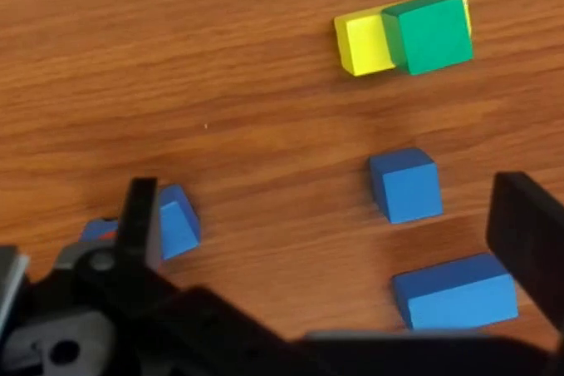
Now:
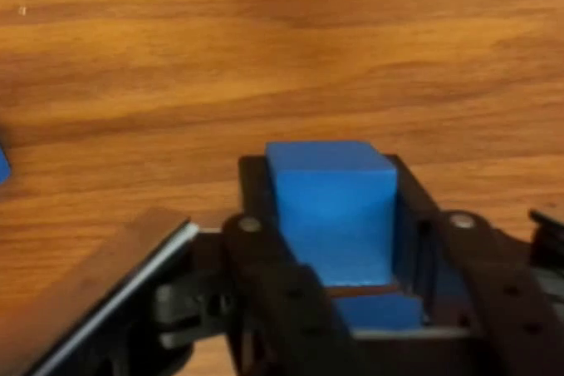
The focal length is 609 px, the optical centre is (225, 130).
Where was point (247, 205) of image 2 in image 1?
on the gripper
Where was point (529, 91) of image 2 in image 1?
[504, 139]
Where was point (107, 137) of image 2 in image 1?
[259, 195]
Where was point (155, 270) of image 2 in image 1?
on the gripper
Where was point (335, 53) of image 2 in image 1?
[393, 130]
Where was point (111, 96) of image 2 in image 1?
[261, 169]
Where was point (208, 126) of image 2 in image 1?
[321, 180]
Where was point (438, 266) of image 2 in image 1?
on the gripper
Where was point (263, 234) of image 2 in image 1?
on the gripper
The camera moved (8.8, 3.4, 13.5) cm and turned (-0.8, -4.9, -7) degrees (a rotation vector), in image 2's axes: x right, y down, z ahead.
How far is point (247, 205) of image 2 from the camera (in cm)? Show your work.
In image 1: it moves with the camera, so can't triangulate
Estimated depth ≈ 13.8 cm
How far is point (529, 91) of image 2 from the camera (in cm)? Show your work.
In image 1: (504, 139)
Lens distortion: small
Corrected for the turn = (504, 139) rotated by (0.8, 4.9, 7) degrees = (567, 169)
Parallax in y = 169 - 91 = 78 px
Pixels from centre = 169 - 130 = 39 px
Depth = (focal length * move down - pixels from centre * move ahead) / parallax = (609 * 3.4 - 39 * 13.5) / 78 = (2070.6 - 526.5) / 78 = 1544.1 / 78 = 19.8 cm
